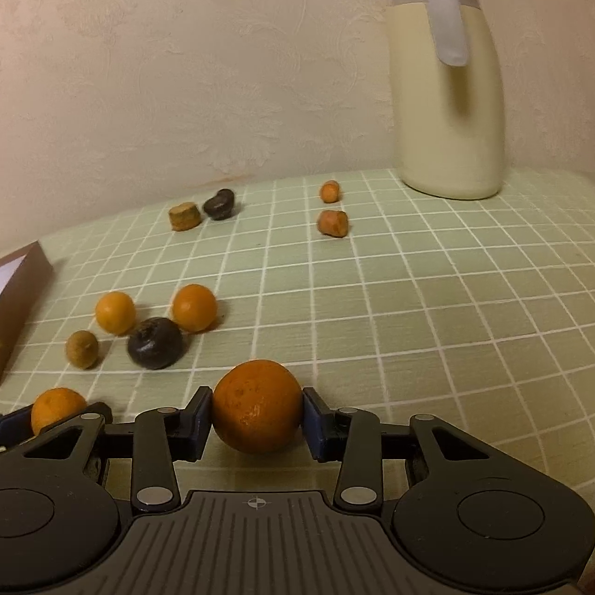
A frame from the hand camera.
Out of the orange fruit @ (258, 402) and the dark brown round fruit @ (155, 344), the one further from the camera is the dark brown round fruit.
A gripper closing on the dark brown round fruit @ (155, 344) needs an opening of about 37 mm.
